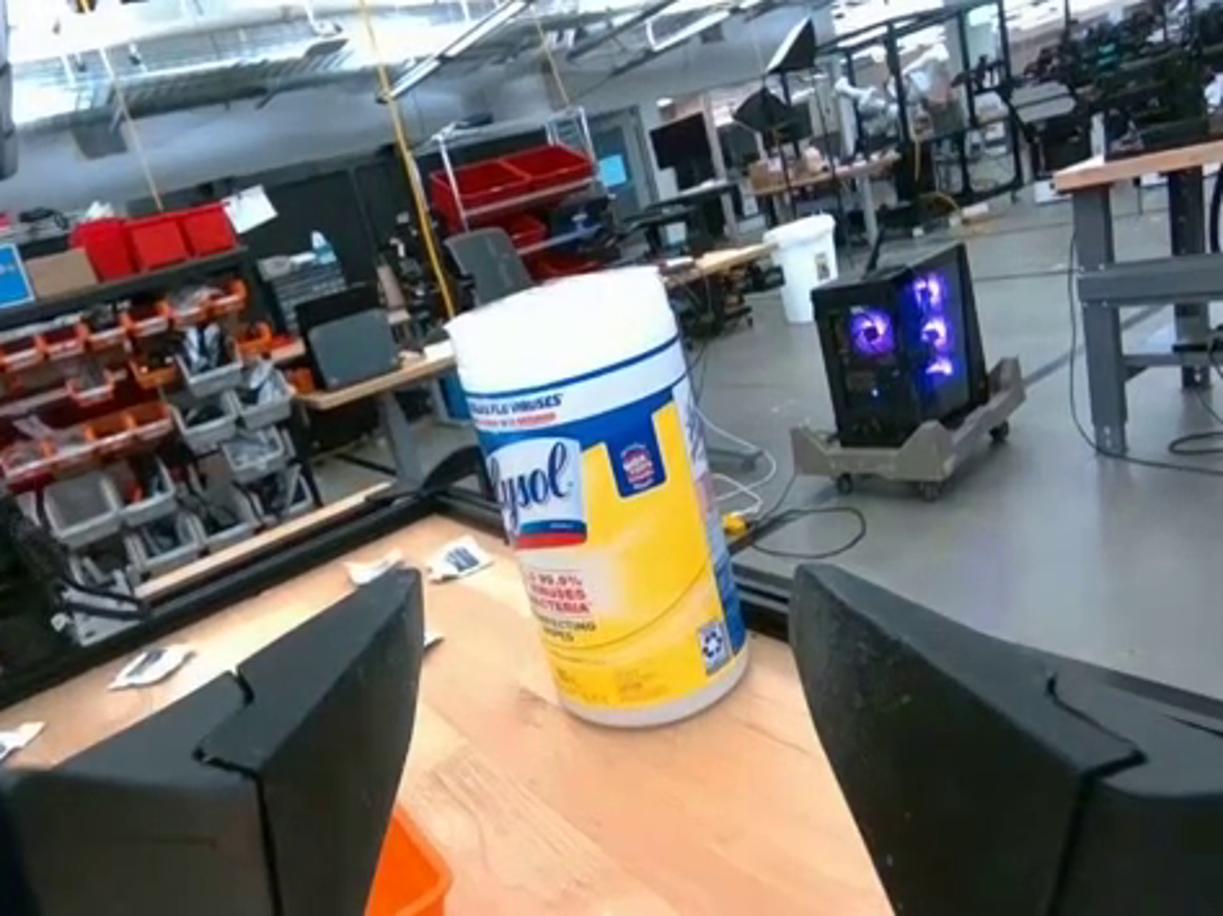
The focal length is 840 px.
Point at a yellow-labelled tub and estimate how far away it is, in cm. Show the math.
Location: (595, 492)
Opposite edges: (508, 532), (709, 473)
Size in the image = sqrt((709 - 508)^2 + (532 - 473)^2) = 209 px
Actual size: about 10.0 cm
Depth = focal length * actual size / size in the image = 840 * 10.0 / 209 = 40.2 cm
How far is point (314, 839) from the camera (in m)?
0.07
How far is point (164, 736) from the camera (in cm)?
6.2
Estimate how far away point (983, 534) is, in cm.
209.3
